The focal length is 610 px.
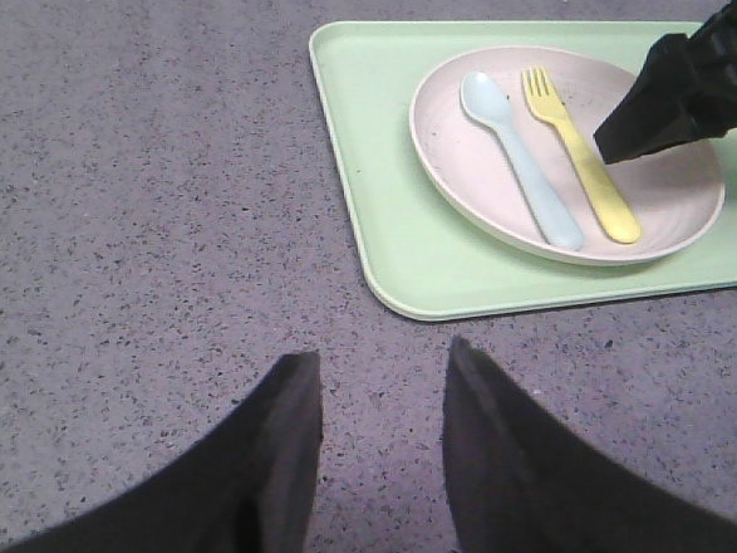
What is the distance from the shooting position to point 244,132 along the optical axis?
39.3cm

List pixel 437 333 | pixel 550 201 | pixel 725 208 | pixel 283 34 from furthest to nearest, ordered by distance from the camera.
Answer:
pixel 283 34, pixel 725 208, pixel 550 201, pixel 437 333

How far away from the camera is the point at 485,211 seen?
36.9 cm

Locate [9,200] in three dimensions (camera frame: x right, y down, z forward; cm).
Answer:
(-19.4, -4.1, 33.9)

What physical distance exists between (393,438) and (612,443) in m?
0.105

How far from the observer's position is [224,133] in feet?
1.281

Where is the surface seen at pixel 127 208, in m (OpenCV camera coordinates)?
(-0.134, -0.038, 0.345)

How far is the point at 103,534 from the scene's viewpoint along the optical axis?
0.064 metres

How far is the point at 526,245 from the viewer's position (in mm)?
331

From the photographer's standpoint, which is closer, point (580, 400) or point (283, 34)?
point (580, 400)

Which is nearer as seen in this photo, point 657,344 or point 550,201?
point 657,344

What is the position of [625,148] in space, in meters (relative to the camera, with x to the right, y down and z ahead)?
(0.143, -0.071, 0.337)

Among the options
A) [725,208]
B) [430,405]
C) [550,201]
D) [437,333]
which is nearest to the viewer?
[430,405]

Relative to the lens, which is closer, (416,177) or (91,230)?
(91,230)

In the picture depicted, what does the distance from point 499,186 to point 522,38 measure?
18.3cm

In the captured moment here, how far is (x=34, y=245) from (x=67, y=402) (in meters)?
0.095

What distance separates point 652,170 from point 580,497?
38.7 cm

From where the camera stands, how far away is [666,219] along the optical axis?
14.86 inches

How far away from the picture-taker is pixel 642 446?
0.295 m

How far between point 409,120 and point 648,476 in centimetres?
23.2

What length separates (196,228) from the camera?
0.342 metres

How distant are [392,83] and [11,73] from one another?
0.250 metres

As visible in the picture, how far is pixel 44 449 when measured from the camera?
10.36 inches
